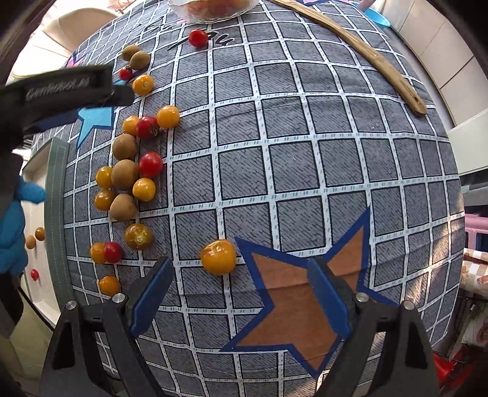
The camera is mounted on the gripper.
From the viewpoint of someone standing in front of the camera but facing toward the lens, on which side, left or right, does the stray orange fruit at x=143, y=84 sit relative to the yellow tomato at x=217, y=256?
right

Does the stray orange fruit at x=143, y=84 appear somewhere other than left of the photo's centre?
no

